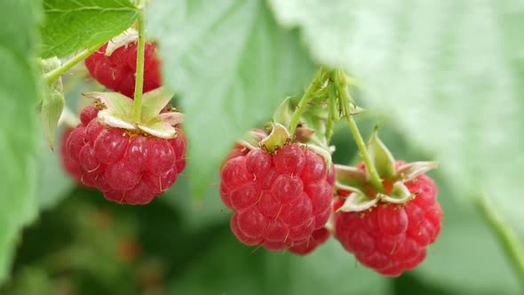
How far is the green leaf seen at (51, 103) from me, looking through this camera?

195mm

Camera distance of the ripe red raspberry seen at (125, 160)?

196mm

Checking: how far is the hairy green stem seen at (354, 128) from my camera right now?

198mm

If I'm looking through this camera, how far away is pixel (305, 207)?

194mm

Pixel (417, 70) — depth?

157mm

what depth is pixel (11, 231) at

153mm

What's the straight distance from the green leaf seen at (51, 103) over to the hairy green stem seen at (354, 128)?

52mm

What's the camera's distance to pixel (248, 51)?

170mm

